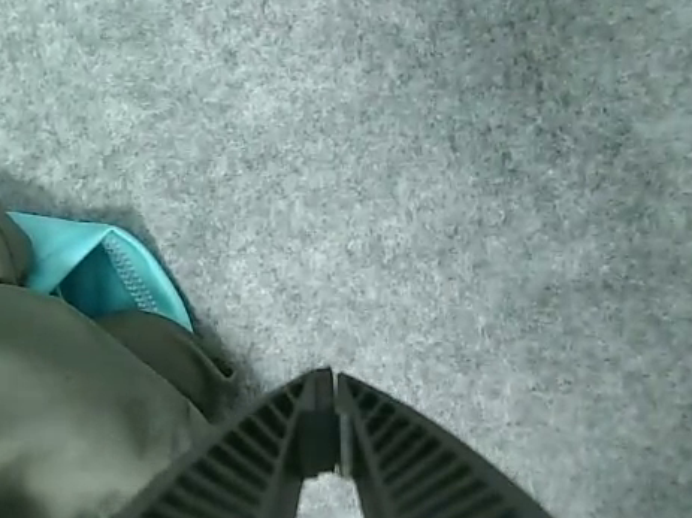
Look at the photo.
Q1. Does the spot at pixel (531, 345) lie beyond 34 cm of the camera? (Y/N)
A1. N.

Q2. Seen from the camera, which is farther off, the dark olive shirt at pixel (33, 421) or the teal shirt at pixel (121, 273)?
A2. The teal shirt.

Q3. Depth of the spot at pixel (319, 21) from the viewer?
A3. 20.4 cm.

